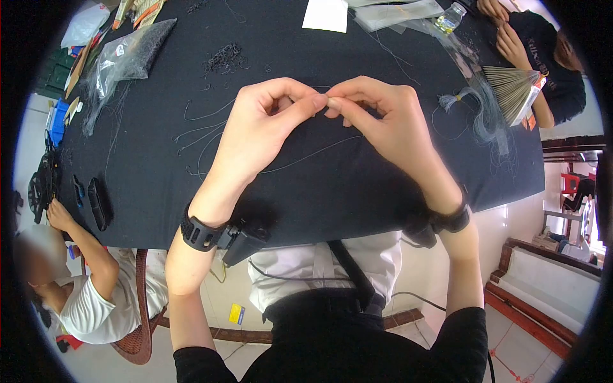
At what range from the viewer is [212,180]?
14.4cm

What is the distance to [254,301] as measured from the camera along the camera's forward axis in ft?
1.395

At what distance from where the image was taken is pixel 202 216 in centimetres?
15.7

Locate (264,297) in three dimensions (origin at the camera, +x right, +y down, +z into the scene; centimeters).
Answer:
(-11.2, 23.6, 41.0)

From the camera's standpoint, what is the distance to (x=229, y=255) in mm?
204

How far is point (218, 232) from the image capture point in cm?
18.3

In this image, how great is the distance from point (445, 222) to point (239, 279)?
1077 millimetres

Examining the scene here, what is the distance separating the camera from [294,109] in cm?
14.4

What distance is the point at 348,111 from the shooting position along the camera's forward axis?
0.521 ft

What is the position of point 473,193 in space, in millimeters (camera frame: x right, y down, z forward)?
(276, -6, 252)

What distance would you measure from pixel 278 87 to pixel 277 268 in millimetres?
380

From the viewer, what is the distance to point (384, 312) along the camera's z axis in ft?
3.176

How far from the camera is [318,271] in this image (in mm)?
432

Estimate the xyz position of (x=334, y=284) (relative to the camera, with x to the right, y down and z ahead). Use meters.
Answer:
(0.050, 0.195, 0.406)
